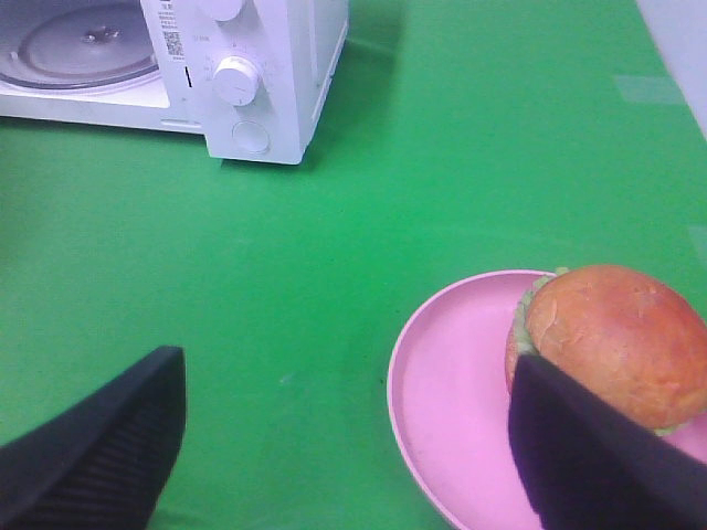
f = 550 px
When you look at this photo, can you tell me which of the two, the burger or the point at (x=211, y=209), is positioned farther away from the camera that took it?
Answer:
point at (x=211, y=209)
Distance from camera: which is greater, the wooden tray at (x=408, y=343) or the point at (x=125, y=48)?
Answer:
no wooden tray visible
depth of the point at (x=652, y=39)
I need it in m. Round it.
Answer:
0.70
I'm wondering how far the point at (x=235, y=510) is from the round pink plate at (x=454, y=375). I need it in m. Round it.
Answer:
0.17
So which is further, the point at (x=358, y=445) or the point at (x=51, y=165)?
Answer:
point at (x=51, y=165)
